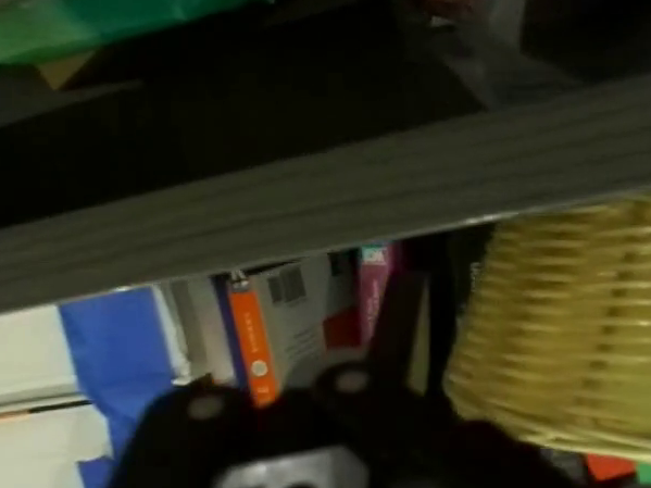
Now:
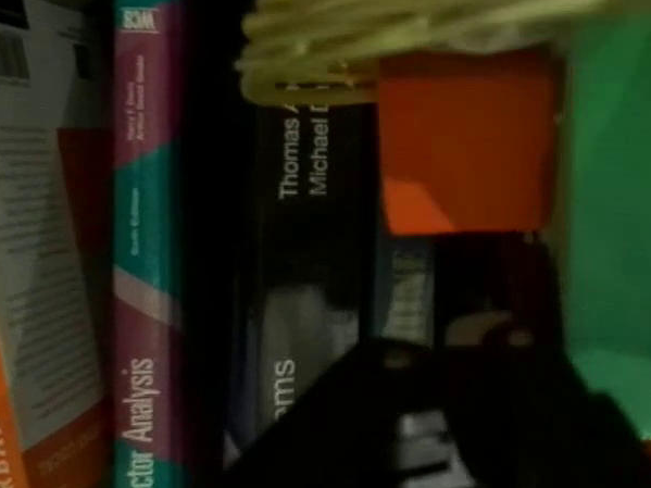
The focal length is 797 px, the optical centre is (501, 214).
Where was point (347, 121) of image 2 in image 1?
hidden
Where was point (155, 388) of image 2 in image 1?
out of view
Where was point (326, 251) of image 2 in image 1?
hidden
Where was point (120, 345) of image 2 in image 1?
hidden
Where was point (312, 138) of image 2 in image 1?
hidden
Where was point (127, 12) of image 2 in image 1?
[366, 250]
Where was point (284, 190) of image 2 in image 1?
hidden
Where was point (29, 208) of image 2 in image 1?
hidden
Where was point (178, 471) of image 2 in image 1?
out of view
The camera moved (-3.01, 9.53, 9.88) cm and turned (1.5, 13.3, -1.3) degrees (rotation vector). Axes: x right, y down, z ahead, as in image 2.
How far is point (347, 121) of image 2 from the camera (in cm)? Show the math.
Match in image 1: hidden, so can't triangulate
Estimated depth ≈ 26.1 cm
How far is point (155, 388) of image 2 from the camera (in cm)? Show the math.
Match in image 1: out of view, so can't triangulate
Estimated depth ≈ 28.2 cm
